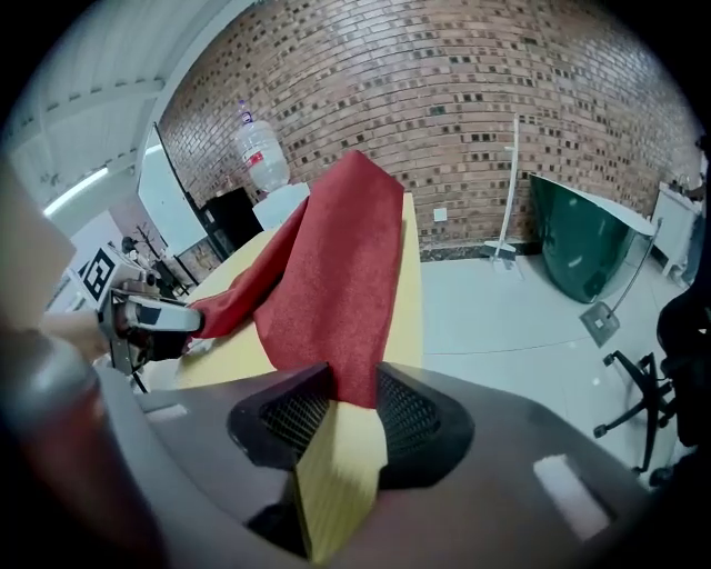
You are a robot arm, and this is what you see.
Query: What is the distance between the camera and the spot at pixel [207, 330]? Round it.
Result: I'd estimate 17 centimeters.
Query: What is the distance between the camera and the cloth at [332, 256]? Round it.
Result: I'd estimate 14 centimeters.
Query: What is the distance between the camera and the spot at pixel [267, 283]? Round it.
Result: I'd estimate 20 centimeters.
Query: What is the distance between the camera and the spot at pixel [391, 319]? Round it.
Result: I'd estimate 14 centimeters.
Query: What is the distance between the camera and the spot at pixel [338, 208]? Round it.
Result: I'd estimate 16 centimeters.
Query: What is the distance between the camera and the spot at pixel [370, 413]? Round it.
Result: I'd estimate 9 centimeters.
